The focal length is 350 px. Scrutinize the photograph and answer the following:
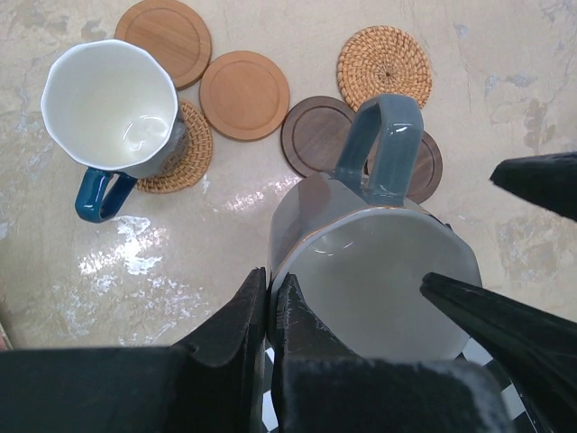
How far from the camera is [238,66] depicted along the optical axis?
351 mm

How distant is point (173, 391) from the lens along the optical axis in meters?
0.034

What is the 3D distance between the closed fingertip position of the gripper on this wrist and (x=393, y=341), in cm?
6.4

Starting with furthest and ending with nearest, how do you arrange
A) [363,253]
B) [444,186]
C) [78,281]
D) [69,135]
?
[444,186] → [78,281] → [69,135] → [363,253]

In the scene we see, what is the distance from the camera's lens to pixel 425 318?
0.156 meters

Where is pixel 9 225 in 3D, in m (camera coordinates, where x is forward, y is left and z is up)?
(0.320, 0.262, -0.005)

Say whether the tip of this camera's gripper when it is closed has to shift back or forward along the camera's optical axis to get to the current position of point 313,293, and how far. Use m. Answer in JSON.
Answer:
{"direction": "forward", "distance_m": 0.032}

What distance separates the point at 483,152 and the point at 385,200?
34.1 cm

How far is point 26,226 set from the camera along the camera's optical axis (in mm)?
322

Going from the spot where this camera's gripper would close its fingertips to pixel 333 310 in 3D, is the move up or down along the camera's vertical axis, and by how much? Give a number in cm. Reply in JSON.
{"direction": "down", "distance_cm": 2.2}

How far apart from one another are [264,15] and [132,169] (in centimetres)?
23.0

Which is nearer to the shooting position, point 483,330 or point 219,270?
point 483,330

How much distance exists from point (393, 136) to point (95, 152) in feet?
0.668

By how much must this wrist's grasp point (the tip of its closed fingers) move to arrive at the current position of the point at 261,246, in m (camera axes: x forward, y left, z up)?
(0.211, 0.025, -0.003)

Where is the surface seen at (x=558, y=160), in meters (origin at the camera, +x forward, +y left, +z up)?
(0.112, -0.085, 0.019)

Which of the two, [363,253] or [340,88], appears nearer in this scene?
[363,253]

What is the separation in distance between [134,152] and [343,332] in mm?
254

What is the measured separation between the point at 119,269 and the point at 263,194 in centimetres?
15.7

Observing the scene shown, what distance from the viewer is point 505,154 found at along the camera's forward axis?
0.408 metres

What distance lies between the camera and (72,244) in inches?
12.96

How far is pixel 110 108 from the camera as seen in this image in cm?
26.8

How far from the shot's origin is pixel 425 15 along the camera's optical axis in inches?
15.44

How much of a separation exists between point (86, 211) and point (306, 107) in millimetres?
227

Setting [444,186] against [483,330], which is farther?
[444,186]

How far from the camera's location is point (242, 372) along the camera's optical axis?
0.182ft

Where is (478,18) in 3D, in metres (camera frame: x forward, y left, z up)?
(0.404, -0.214, 0.233)

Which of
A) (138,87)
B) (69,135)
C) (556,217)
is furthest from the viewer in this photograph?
(556,217)
